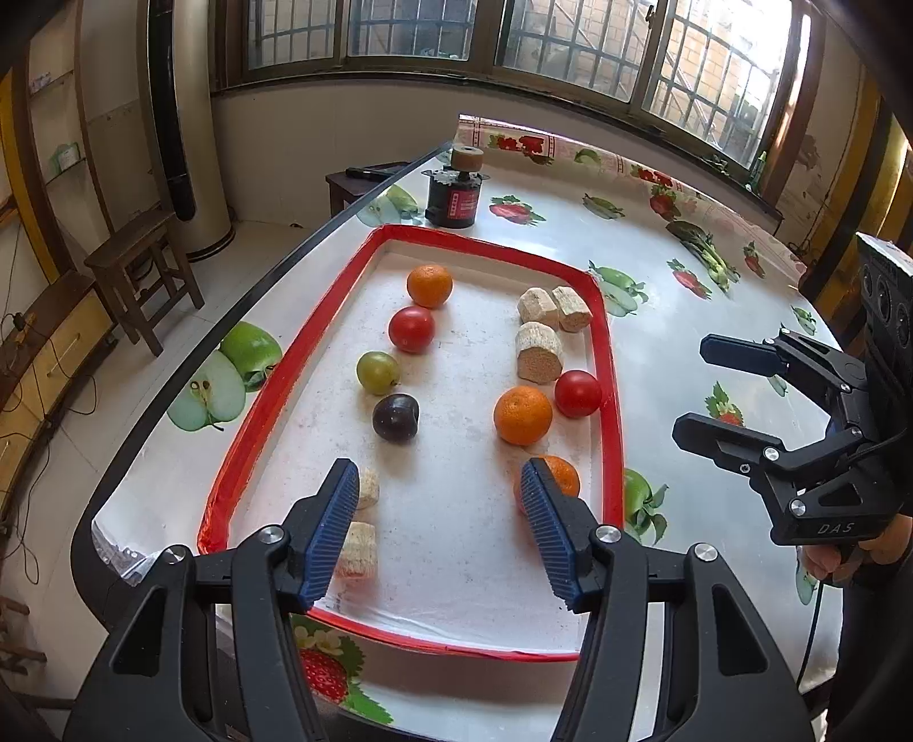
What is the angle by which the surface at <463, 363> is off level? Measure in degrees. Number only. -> 1
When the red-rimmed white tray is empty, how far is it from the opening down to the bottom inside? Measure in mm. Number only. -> 25
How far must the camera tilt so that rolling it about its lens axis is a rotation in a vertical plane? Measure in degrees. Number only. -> 51
